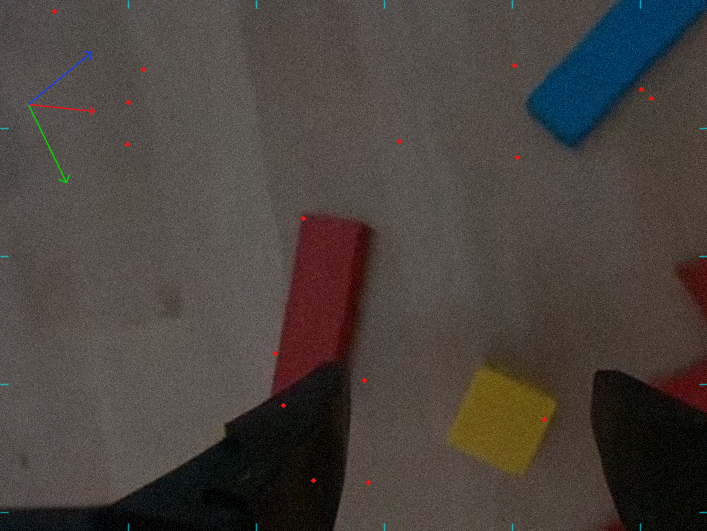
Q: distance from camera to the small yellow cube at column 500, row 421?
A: 20.2cm.
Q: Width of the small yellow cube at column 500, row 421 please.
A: 3.0cm.
